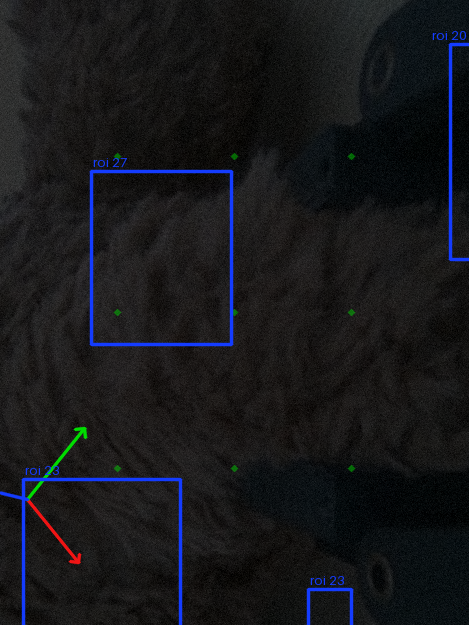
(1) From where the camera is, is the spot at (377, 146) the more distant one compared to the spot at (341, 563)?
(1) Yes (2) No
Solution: 2
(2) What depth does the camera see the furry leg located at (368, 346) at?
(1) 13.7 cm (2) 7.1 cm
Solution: 2
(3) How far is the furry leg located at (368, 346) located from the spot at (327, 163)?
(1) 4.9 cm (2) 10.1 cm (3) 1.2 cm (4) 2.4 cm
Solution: 4
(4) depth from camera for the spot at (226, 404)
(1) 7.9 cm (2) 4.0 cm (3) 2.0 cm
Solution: 1
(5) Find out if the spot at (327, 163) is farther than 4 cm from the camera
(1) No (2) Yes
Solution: 2
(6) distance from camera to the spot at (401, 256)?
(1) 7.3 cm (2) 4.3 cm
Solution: 1
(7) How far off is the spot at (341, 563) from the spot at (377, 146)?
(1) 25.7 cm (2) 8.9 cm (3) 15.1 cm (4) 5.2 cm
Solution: 3
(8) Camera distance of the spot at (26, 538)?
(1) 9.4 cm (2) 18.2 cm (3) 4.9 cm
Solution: 1
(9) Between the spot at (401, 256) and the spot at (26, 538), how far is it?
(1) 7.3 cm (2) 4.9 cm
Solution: 1
